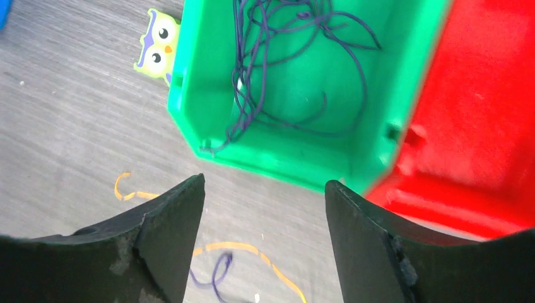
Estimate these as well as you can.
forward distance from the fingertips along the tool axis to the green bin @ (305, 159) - 3.0cm
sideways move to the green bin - 2.7cm to the right
